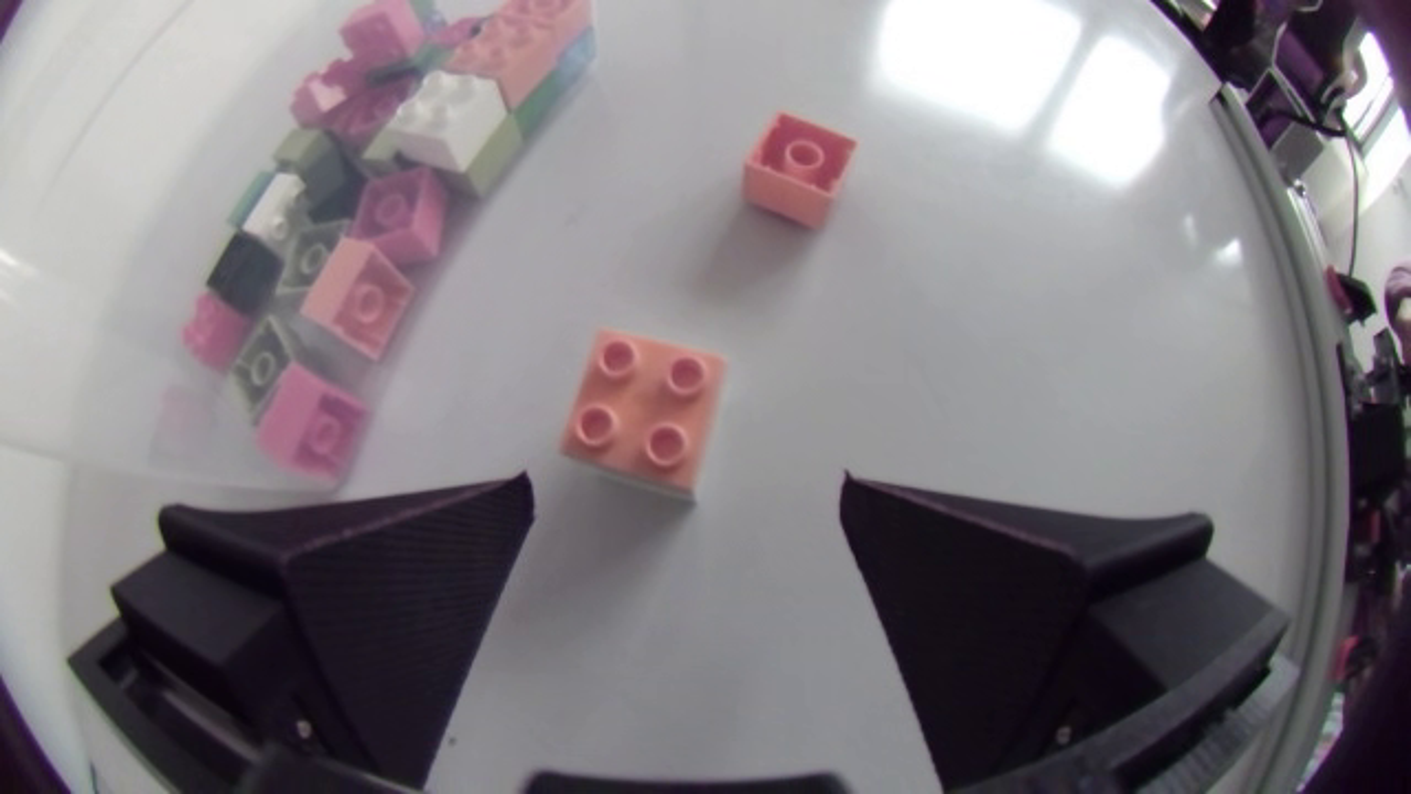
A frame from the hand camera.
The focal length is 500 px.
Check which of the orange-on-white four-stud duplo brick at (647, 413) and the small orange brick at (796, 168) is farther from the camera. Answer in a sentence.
The small orange brick, it's more distant.
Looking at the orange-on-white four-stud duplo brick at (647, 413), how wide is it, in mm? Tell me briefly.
Somewhere near 31 millimeters.
